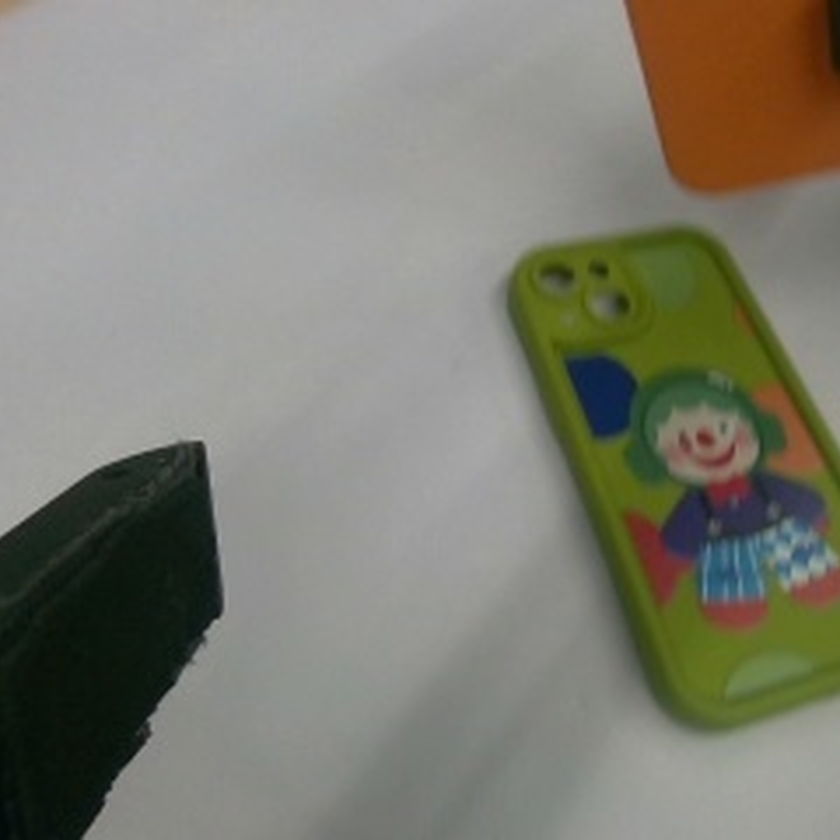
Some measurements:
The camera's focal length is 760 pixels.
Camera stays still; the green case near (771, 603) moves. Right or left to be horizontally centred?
left
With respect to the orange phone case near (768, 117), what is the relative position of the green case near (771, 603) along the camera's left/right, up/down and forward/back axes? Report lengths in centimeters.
0 centimeters to the right / 13 centimeters down / 0 centimeters back
